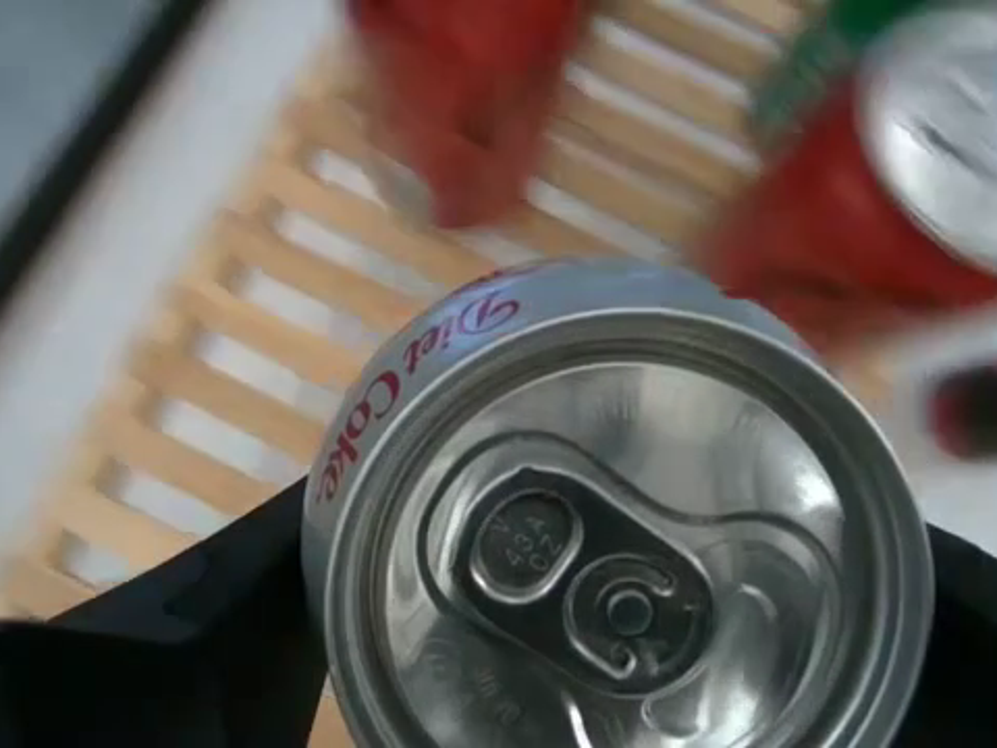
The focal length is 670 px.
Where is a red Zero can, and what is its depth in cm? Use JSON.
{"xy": [939, 190], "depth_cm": 12.8}
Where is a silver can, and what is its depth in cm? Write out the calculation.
Pixel: (620, 562)
Edge pixels: (306, 503), (912, 503)
Span in pixels = 912 - 306 = 606 px
Physical span ≈ 6.4 cm
Distance = focal length * physical span / span in pixels = 670 * 6.4 / 606 = 7.1 cm
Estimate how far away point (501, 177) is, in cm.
21.4
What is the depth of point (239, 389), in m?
0.230
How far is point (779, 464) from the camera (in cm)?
7.1
